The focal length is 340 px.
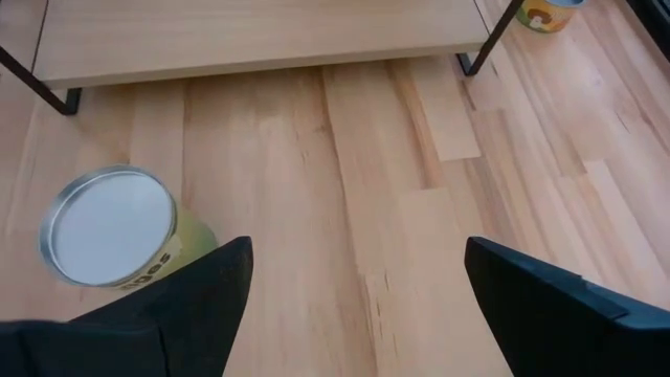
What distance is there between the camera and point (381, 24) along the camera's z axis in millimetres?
321

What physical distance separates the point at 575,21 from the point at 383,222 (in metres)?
0.351

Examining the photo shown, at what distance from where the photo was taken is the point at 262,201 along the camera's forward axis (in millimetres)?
292

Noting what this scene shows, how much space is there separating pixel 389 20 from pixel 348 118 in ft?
0.334

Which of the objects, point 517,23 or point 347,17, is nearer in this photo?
point 347,17

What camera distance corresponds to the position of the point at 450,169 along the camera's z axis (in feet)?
1.027

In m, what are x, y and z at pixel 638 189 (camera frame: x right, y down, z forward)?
(0.285, -0.002, 0.314)

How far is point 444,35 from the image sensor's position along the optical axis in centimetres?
31.8

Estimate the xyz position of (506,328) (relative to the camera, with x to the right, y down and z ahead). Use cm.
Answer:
(4.5, 3.5, 8.7)

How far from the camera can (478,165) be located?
31.5 cm

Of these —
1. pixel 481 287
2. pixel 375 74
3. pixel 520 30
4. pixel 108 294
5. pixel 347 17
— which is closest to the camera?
pixel 481 287

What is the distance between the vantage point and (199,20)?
313mm

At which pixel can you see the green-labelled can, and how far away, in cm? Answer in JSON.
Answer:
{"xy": [110, 227], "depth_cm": 17.7}

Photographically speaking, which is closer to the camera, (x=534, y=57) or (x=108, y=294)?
(x=108, y=294)

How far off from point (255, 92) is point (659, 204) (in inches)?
15.43

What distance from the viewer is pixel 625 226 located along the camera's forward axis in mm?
299

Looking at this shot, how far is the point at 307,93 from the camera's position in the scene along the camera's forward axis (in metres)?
0.339

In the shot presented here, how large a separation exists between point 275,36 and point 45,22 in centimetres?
20.4
